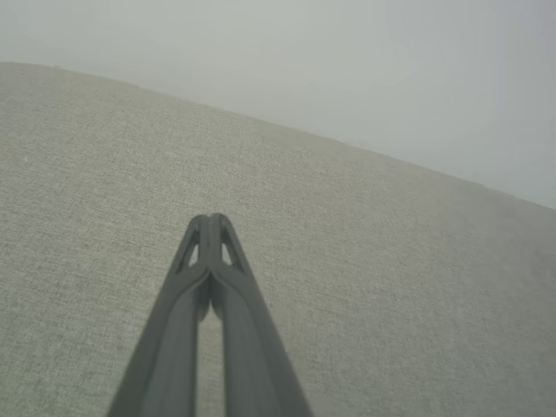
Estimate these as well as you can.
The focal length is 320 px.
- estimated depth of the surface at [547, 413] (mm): 243
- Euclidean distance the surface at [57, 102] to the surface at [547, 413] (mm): 516
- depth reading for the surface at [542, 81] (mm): 651
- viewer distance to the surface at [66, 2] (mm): 506
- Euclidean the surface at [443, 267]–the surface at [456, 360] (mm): 91
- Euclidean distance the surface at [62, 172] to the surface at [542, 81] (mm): 813
